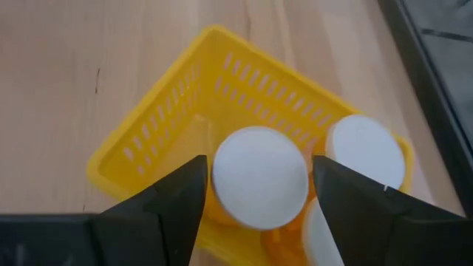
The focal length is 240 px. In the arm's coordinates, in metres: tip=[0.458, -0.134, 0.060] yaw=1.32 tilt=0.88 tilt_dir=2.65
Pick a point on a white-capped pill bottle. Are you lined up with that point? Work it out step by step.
White-capped pill bottle: pixel (259, 177)
Going straight down, the gripper lands at: (258, 172)
Offset right in the picture ≈ -0.001 m
Offset up in the picture ≈ -0.004 m
Picture right, in the arm's axes = (cos(yaw), sin(yaw)) = (cos(1.32), sin(1.32)) = (0.248, 0.969)
Picture up, in the arm's axes = (-sin(yaw), cos(yaw)) = (-0.969, 0.248)
Move = offset right · picture right + offset up · picture up = -0.001 · (0.248, 0.969) + (-0.004) · (-0.969, 0.248) = (0.004, -0.002) m
New position = tip + move = (0.458, -0.134) + (0.004, -0.002) = (0.462, -0.136) m
Distance to move = √(0.004² + (-0.002)²) = 0.004 m
Lined up (within 0.02 m)? 0.004 < 0.02, so yes
